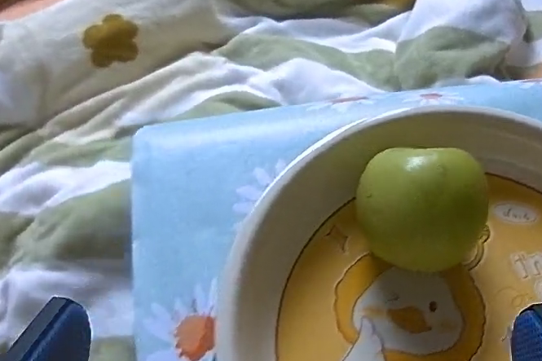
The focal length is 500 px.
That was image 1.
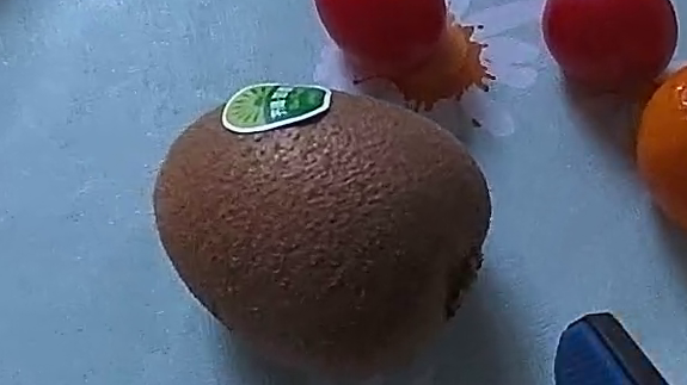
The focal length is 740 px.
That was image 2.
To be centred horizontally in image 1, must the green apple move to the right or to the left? left
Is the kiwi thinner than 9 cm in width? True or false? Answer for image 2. true
